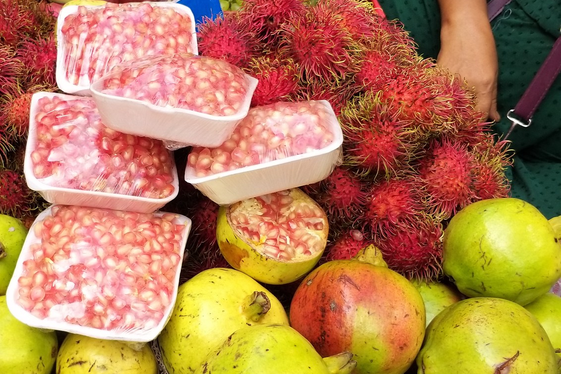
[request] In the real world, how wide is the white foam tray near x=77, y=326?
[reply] roughly 12.4 cm
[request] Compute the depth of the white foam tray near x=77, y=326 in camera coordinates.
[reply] Approximately 61.8 cm.
